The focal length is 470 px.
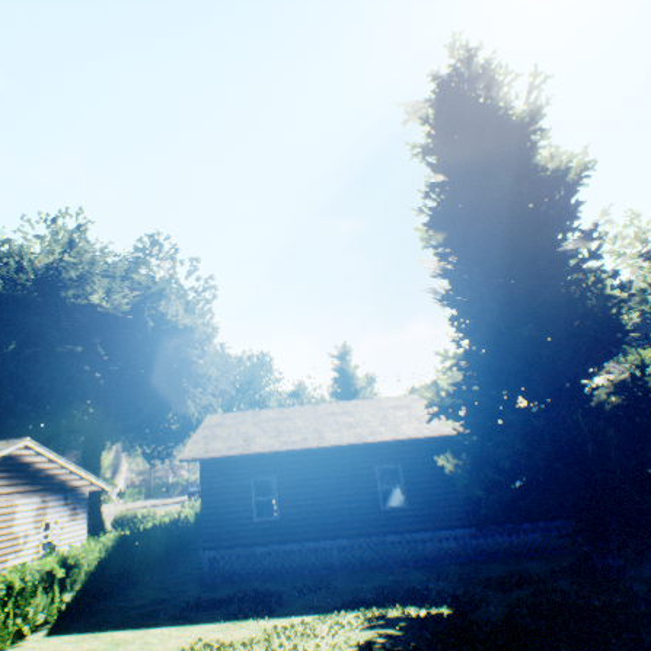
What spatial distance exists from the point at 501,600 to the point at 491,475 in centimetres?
328

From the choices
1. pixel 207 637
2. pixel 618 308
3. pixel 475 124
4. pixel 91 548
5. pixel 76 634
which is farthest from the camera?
pixel 475 124

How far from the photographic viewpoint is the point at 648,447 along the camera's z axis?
1534 cm

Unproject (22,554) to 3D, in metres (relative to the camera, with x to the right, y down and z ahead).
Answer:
(-11.95, 8.92, 17.95)

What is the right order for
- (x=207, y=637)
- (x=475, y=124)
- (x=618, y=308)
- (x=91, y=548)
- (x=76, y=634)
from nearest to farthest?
(x=207, y=637) → (x=76, y=634) → (x=618, y=308) → (x=91, y=548) → (x=475, y=124)

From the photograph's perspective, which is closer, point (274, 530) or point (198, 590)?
point (198, 590)

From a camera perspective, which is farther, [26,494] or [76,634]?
[26,494]

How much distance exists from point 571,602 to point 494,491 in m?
3.30

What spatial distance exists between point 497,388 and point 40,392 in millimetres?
31358

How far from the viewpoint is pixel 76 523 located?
69.8 feet

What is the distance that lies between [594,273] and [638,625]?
910cm

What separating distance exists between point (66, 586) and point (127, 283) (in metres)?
23.6

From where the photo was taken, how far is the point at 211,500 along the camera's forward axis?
1909 centimetres

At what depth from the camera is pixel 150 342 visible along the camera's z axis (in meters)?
33.1

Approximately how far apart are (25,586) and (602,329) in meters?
18.8

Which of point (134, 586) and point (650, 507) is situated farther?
point (134, 586)

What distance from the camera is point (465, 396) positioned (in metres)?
16.9

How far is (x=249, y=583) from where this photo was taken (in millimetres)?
17985

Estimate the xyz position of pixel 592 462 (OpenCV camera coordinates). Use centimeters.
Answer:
(740, 375, 1459)

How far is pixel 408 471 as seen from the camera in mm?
19705

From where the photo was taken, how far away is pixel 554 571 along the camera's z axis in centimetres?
1671

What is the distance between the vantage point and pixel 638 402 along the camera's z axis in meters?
14.5

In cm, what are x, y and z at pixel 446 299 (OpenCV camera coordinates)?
(461, -113, 1885)
